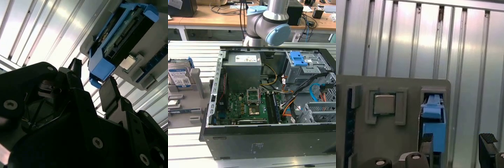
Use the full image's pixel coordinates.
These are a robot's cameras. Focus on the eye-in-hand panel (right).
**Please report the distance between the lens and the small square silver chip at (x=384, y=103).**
32.6 cm

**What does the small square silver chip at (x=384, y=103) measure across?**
3.2 cm

